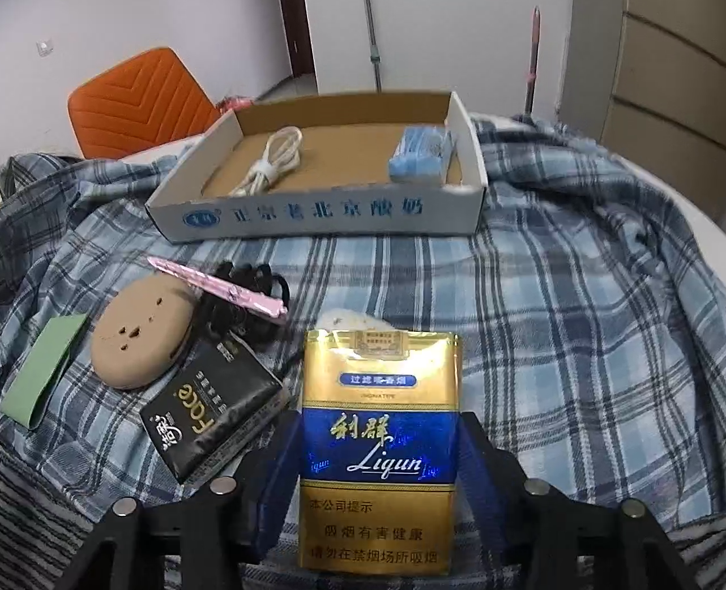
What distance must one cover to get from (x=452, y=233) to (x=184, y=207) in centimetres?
18.8

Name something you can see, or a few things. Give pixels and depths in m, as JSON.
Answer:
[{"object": "gold cigarette pack", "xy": [380, 450], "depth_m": 0.103}]

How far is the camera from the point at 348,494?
0.098 metres

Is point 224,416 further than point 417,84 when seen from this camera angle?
No

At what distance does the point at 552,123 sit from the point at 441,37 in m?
0.970

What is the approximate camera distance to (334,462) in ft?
0.337

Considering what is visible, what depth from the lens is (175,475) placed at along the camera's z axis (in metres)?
0.115

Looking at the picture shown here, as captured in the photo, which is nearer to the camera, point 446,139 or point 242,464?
point 242,464

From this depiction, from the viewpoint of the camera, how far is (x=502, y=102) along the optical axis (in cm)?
112.0

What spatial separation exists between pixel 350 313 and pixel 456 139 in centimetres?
22.2

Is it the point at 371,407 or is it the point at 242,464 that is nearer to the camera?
the point at 242,464

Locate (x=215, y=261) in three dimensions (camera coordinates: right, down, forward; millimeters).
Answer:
(-103, -25, 228)

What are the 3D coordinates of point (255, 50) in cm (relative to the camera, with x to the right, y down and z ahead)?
(-106.1, -243.6, 269.4)

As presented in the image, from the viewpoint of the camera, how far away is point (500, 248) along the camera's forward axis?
0.211m

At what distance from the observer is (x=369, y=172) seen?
27.8 cm

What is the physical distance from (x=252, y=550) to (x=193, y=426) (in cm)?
8.5

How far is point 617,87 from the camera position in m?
0.575

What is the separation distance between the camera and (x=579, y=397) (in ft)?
0.456
